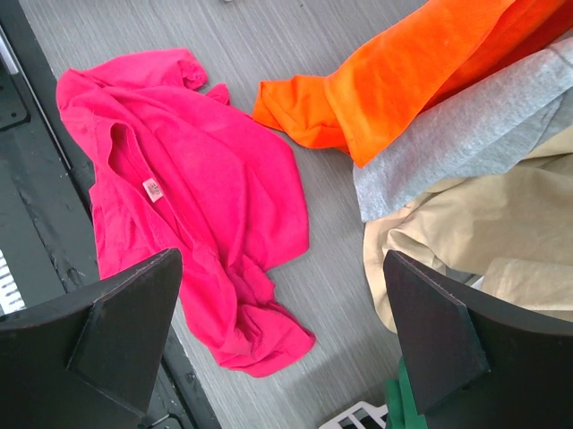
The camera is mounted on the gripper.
Between point 21,353 and point 283,392, the more distant from the lens is point 283,392.
Ranking point 28,387 and point 336,150 by depth, the farther comes out as point 336,150.
The front-to-back separation from point 399,96 back to point 337,96 is 5 centimeters.
The scene depth at point 499,215 is 44 centimeters.
